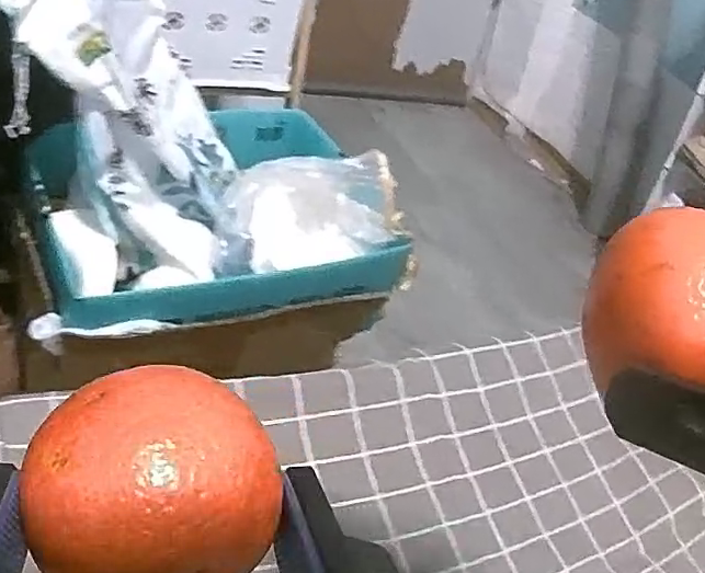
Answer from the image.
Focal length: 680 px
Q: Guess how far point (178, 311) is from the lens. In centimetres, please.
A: I'd estimate 56.5 centimetres.
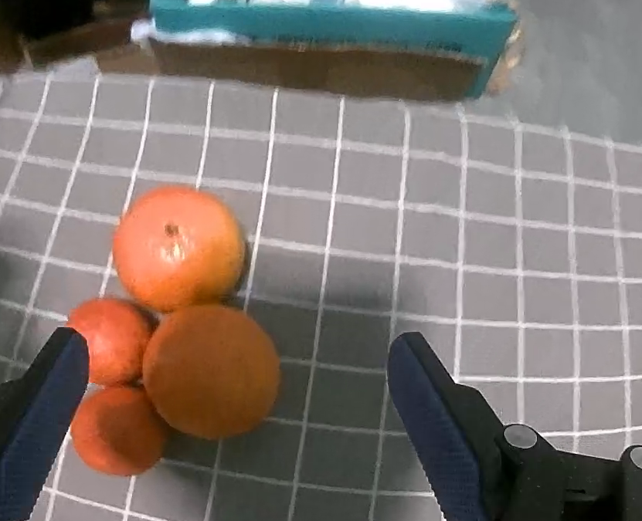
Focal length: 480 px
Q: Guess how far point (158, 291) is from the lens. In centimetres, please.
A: I'd estimate 21.2 centimetres.
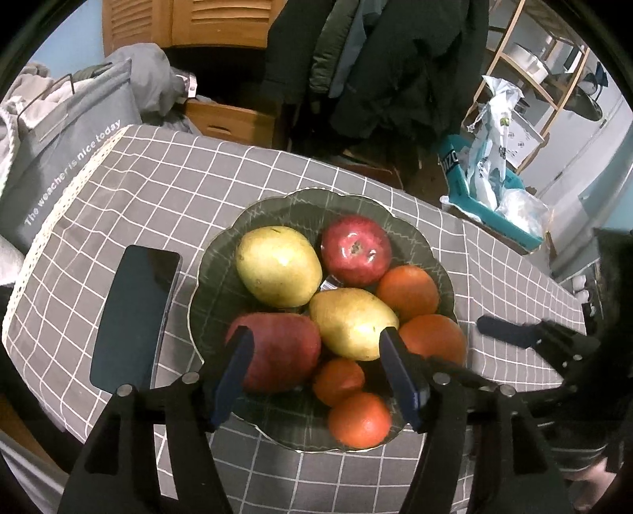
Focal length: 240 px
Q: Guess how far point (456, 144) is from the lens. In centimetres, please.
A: I'd estimate 51.2 centimetres.
